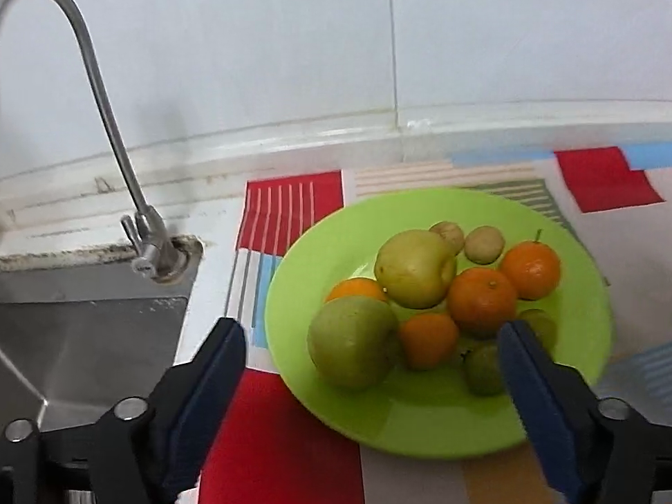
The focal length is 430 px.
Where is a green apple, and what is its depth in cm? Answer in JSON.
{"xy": [351, 335], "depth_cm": 19.7}
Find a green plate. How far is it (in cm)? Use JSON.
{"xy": [420, 413], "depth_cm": 20.2}
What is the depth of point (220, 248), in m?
0.336
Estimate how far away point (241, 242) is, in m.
0.314
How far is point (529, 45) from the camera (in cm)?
35.6
